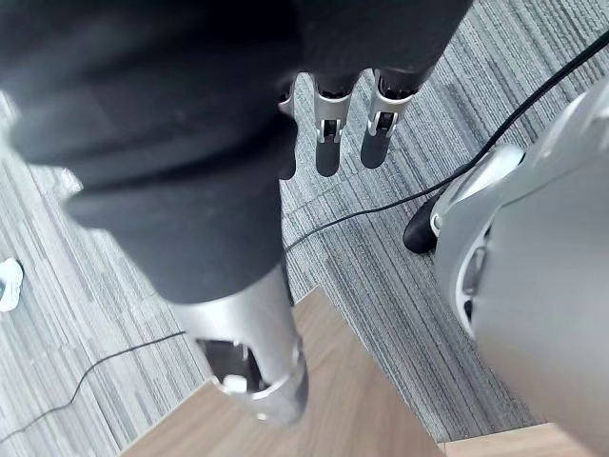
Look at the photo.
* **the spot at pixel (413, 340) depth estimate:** 60 centimetres
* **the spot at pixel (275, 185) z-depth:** 6 centimetres
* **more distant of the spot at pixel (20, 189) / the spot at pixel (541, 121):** the spot at pixel (20, 189)
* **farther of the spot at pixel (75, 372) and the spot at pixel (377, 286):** the spot at pixel (75, 372)
